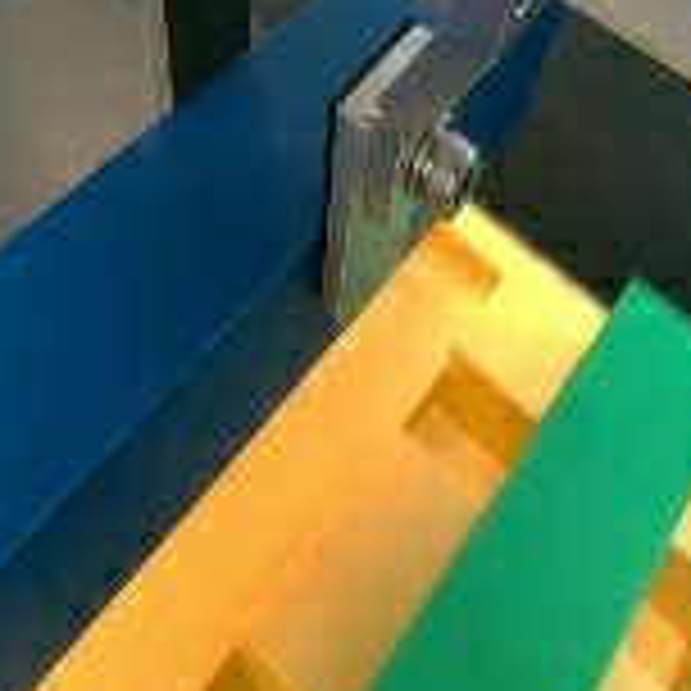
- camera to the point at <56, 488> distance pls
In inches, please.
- 3.7 in.
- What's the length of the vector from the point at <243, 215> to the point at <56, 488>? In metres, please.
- 0.049 m.
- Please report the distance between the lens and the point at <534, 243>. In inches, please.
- 13.6 in.
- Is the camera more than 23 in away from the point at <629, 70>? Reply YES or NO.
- NO.
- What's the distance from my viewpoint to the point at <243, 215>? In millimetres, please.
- 124 mm.
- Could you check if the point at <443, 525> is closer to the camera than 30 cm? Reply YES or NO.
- YES.
